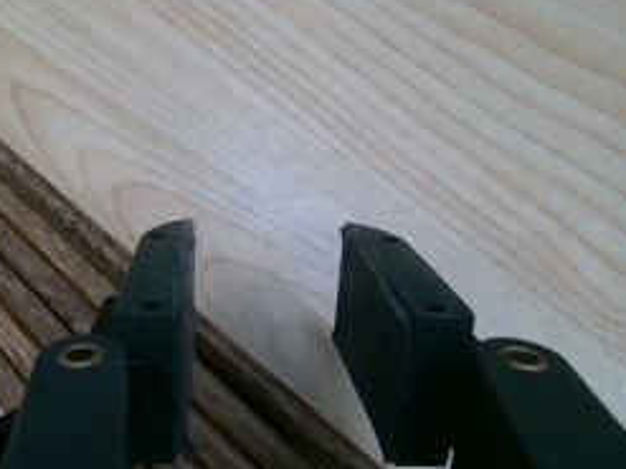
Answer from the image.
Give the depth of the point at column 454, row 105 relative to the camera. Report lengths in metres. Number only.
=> 0.151
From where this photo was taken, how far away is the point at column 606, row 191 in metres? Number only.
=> 0.142
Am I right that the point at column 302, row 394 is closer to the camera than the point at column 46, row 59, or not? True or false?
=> True
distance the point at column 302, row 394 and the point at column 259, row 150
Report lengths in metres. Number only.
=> 0.060
